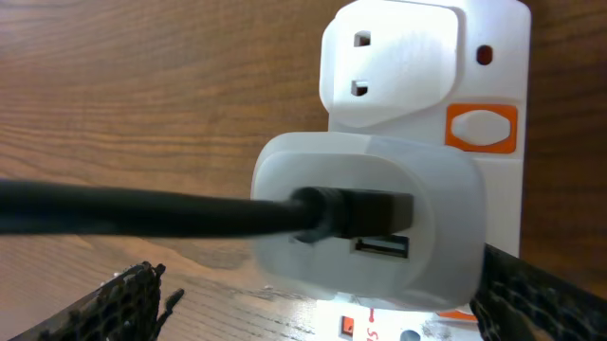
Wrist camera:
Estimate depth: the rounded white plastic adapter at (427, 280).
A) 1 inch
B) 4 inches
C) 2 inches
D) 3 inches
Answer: D)
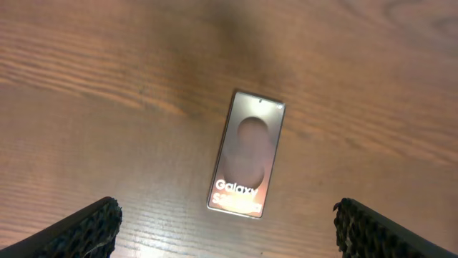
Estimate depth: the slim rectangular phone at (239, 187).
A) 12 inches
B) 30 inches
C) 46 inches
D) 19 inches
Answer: A)
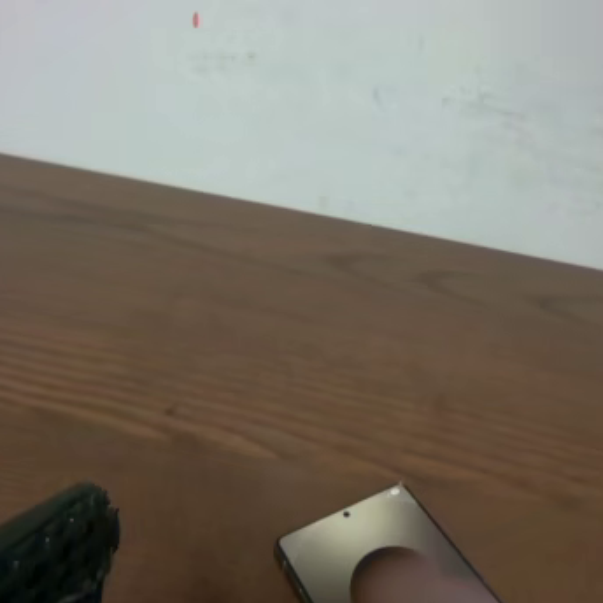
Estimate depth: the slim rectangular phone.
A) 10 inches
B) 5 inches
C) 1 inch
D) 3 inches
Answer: A)
